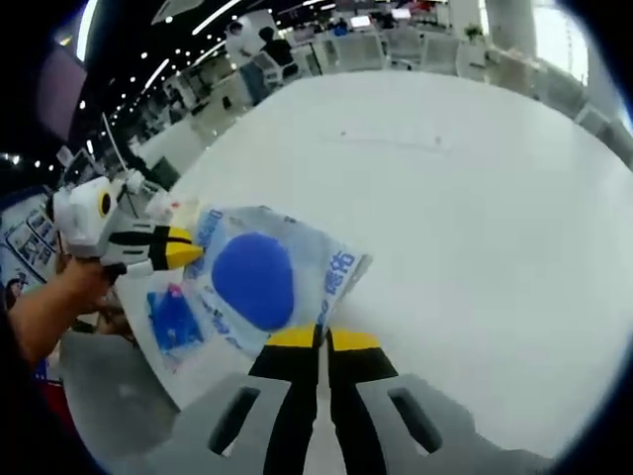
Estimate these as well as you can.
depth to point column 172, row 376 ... 8.2 inches
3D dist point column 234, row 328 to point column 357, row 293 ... 5.3 inches
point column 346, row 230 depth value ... 10.8 inches
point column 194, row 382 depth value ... 7.8 inches
